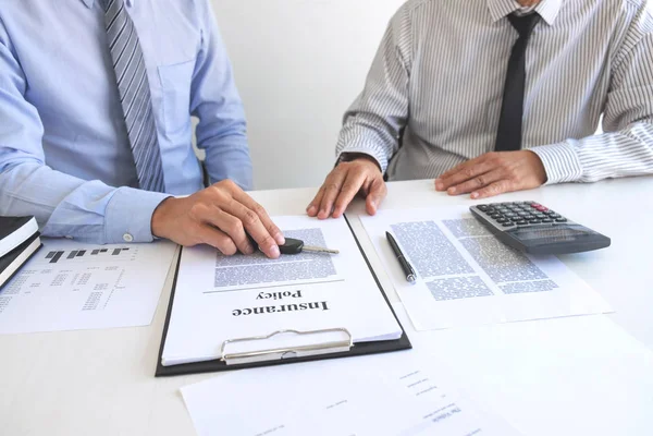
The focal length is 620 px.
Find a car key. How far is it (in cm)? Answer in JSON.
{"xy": [302, 247], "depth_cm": 67.9}
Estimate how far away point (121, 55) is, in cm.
86.8
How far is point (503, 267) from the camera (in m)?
0.648
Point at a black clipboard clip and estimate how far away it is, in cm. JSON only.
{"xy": [285, 350], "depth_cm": 52.6}
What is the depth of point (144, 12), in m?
0.932
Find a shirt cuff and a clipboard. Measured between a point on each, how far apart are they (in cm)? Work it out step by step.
Shirt cuff: at (131, 215), depth ≈ 71.3 cm
Clipboard: at (287, 351), depth ≈ 52.7 cm
Gap in the image plane ≈ 22.3 cm
Depth gap = 71.3 − 52.7 = 18.6 cm
Straight-line distance = √(gap in the image plane² + depth gap²) = √(22.3² + 18.6²) = 29.0 cm
